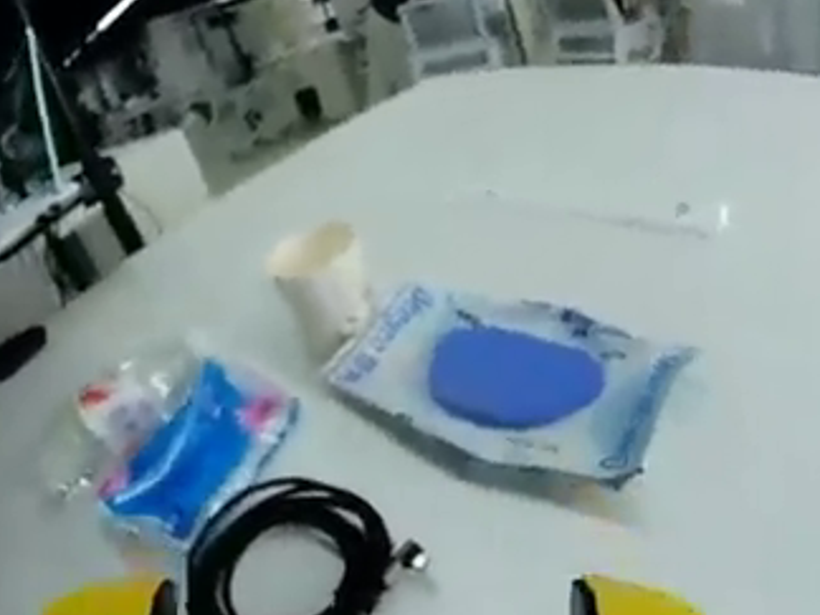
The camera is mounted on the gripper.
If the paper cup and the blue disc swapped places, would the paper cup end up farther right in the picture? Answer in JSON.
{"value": "yes"}
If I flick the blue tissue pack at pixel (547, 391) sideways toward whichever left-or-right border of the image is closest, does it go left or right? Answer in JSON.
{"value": "right"}
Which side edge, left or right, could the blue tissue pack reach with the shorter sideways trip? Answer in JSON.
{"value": "right"}
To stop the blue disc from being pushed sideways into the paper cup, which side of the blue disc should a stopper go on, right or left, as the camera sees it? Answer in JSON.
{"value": "left"}
